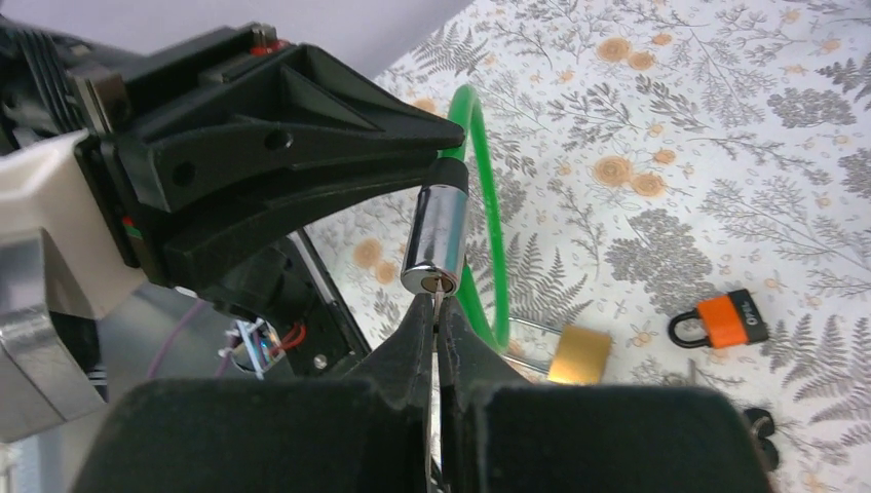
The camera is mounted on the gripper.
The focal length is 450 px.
Query: If a spotlight sweeping sideways lit the padlock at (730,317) first and then the cylinder at (437,236), which way was it moving, left or right?
[A] right
[B] left
Result: B
Query: Which side of the frame, left or right, is free of the padlock?
[A] right
[B] left
Result: B
Query: Turn the image a quarter turn counterclockwise. Which of the padlock or the cylinder at (437,236) would then be further left?
[A] the padlock
[B] the cylinder
Result: B
Query: If you crop this photo a little at a time from the top edge, which of the cylinder at (437,236) or the padlock gets cut off first?
[A] the padlock
[B] the cylinder
Result: B
